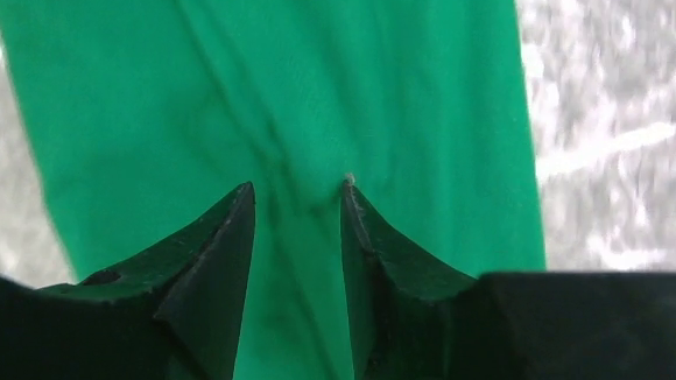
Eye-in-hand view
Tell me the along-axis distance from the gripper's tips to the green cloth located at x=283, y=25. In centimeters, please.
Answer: 5.6 cm.
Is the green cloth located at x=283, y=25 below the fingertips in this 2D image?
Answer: No.
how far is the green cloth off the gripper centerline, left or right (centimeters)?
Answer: Left: 0.5 cm.
